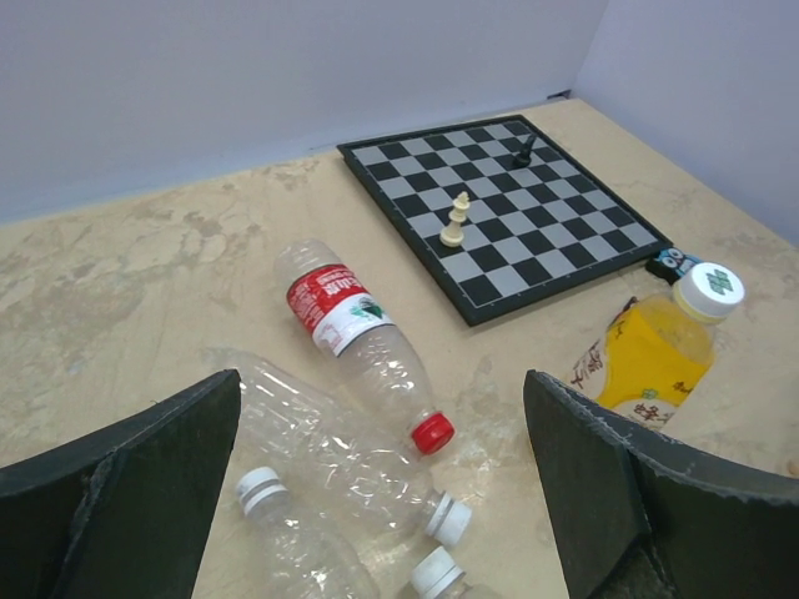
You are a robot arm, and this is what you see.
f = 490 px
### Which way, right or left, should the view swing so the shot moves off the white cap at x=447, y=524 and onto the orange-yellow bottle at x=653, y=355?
right

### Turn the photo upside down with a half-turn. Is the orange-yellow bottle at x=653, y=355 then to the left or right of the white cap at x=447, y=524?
left

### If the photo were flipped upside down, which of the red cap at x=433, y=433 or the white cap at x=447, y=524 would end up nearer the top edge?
the white cap

